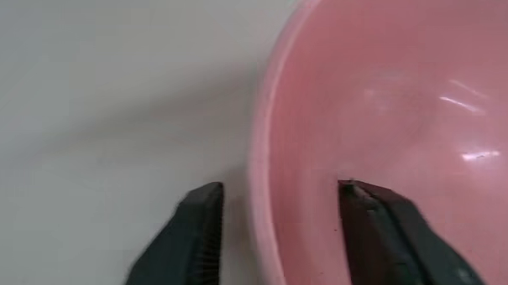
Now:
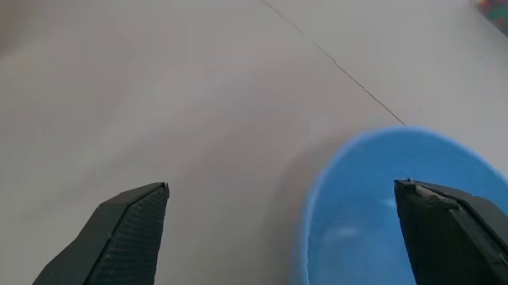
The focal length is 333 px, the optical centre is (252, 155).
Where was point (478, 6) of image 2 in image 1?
out of view
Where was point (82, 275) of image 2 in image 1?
on the gripper
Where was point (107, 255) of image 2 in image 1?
on the gripper
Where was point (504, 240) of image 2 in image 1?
on the gripper
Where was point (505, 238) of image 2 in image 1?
on the gripper
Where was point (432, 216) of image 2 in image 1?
on the gripper
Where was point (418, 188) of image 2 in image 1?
on the gripper
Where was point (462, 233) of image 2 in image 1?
on the gripper
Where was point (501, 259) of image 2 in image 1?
on the gripper
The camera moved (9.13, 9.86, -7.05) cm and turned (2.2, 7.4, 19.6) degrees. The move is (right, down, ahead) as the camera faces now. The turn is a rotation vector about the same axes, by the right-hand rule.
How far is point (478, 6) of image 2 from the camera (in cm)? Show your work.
Same point in image 1: out of view, so can't triangulate
Depth by eye ≈ 34.9 cm
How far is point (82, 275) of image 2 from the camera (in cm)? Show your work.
Same point in image 1: it moves with the camera, so can't triangulate
Depth by eye ≈ 5.9 cm
